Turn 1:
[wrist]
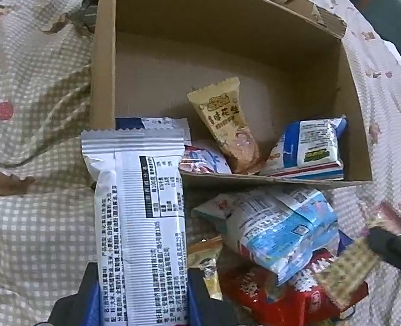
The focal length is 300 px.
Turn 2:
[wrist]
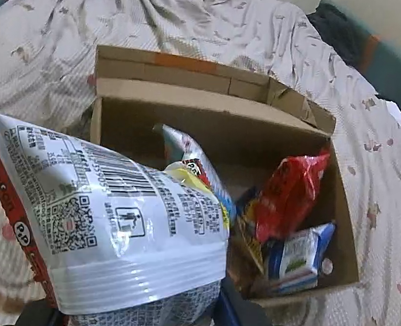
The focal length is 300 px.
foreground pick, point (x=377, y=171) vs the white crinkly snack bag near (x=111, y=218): the white crinkly snack bag near (x=111, y=218)
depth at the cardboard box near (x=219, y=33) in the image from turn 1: 33cm
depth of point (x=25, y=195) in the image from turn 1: 21cm
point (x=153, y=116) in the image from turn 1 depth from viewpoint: 30cm
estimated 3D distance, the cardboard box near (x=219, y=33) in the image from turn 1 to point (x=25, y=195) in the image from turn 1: 27cm
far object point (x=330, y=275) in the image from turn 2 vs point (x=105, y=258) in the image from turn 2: point (x=330, y=275) in the image from turn 2
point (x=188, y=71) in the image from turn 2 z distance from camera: 45cm
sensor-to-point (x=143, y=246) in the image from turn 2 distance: 8cm
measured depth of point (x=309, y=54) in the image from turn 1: 37cm
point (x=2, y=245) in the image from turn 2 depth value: 25cm
